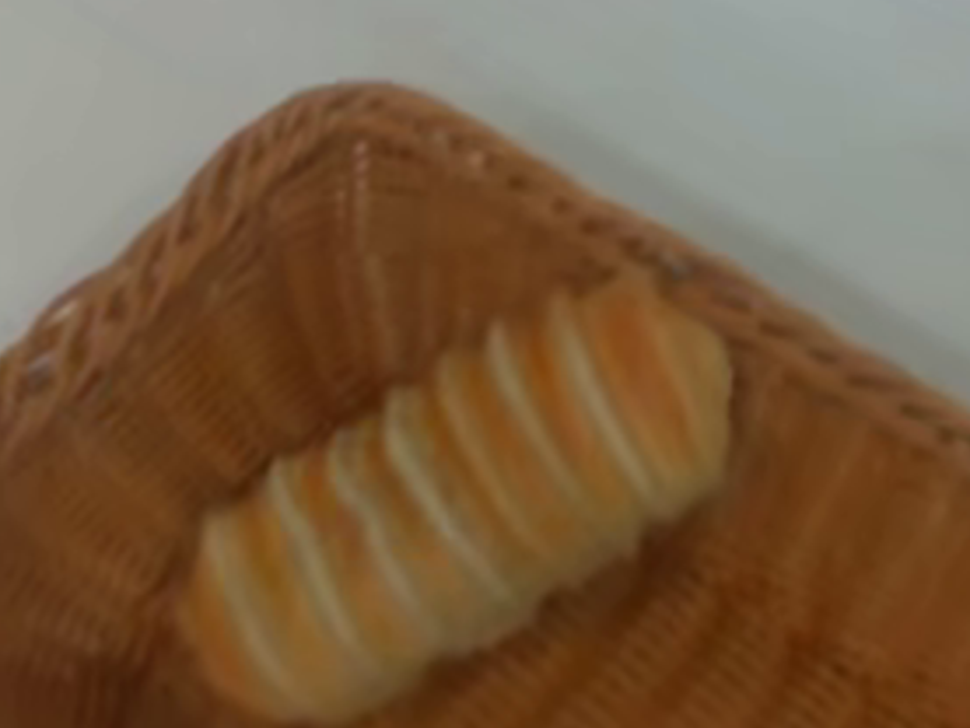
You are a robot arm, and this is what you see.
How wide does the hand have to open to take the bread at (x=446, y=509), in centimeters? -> 6.3 cm
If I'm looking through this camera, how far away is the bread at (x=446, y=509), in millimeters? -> 484 mm
